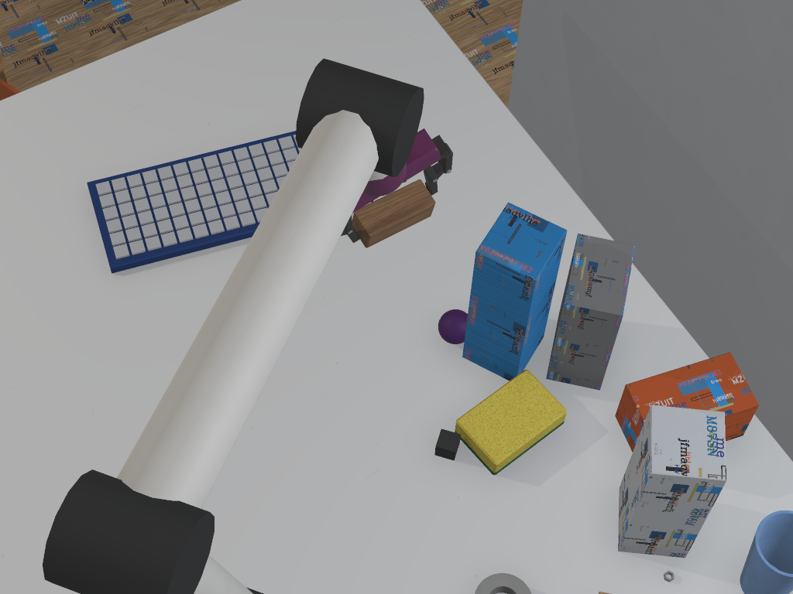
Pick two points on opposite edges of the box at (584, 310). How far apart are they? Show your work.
Physical size ≈ 6.4 cm
Edges: (560, 305), (622, 318)
Size in pixels = √((622 - 560)² + (318 - 305)²) = 63 px
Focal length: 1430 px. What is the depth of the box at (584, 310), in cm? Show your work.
Depth = focal length × physical size / size in pixels = 1430 × 6.4 / 63 = 145.3 cm
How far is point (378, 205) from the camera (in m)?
1.335
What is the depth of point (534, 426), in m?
1.552
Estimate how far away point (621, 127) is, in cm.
217.8
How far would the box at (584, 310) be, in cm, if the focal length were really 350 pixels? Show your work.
Depth = focal length × physical size / size in pixels = 350 × 6.4 / 63 = 35.6 cm
